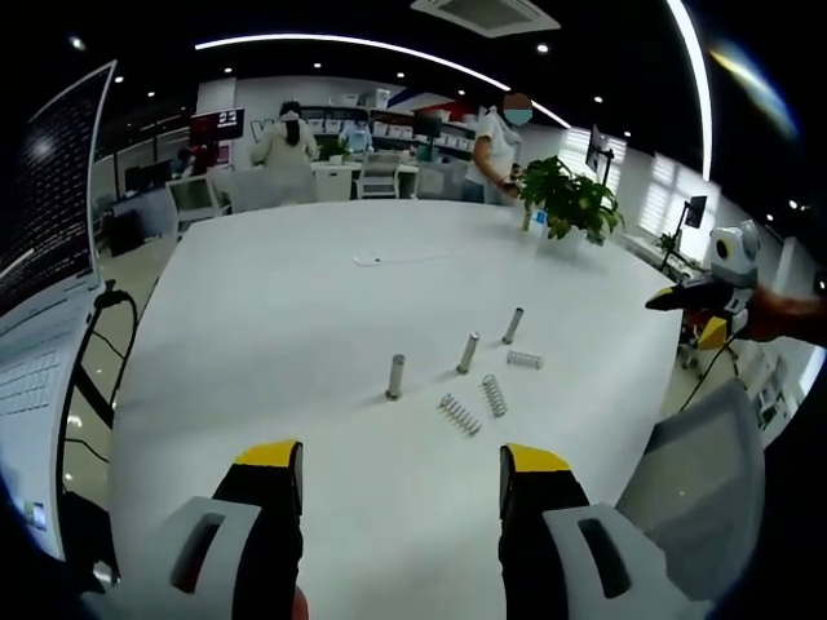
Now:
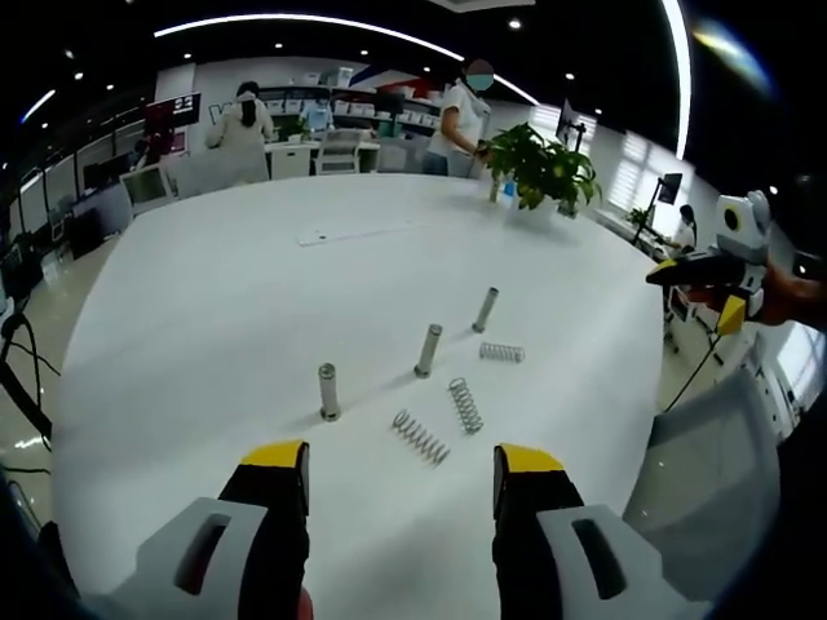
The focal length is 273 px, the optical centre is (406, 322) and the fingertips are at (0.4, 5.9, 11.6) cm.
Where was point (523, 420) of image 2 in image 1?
[539, 418]
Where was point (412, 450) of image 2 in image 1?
[453, 424]
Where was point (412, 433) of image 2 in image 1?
[455, 411]
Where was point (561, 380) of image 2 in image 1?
[572, 385]
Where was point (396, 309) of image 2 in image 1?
[441, 322]
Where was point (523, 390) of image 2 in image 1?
[541, 392]
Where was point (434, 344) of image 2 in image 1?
[473, 348]
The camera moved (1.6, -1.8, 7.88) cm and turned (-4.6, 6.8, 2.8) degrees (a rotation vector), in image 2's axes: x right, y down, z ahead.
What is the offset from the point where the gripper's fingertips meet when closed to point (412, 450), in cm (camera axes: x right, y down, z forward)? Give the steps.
In image 1: (453, 424)
Lens distortion: small
With the camera's turn undone = (453, 424) rotated by (4.6, -6.8, -2.8) degrees = (424, 397)
Disparity in y = 397 − 450 = -53 px
Pixels from centre = 397 − 322 = 75 px
Depth = (focal length × move down − pixels from centre × move ahead) / disparity = (273 × (-1.8) − 75 × 7.88) / (-53) = (-491.4 − 591) / (-53) = -1082.4 / (-53) = 20.4 cm
Right of the camera ≈ 0.5 cm
Down from the camera ≈ 10.3 cm
From the fingertips = (right, down, depth) − fingertips = (0.5, 10.3, 20.4) − (0.4, 5.9, 11.6) = (0.1, 4.4, 8.8) cm
Between the fingers? no
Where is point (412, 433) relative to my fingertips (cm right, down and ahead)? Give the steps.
In image 1: (455, 411)
Lens distortion: small
With the camera's turn undone = (455, 411) rotated by (4.6, -6.8, -2.8) degrees = (425, 385)
Disparity in y = 385 − 433 = -48 px
Pixels from centre = 385 − 322 = 63 px
Depth = (focal length × move down − pixels from centre × move ahead) / disparity = (273 × (-1.8) − 63 × 7.88) / (-48) = (-491.4 − 496.44) / (-48) = -987.84 / (-48) = 20.6 cm
Right of the camera ≈ 0.5 cm
Down from the camera ≈ 8.9 cm
From the fingertips = (right, down, depth) − fingertips = (0.5, 8.9, 20.6) − (0.4, 5.9, 11.6) = (0.1, 3.0, 9.0) cm
Between the fingers? no
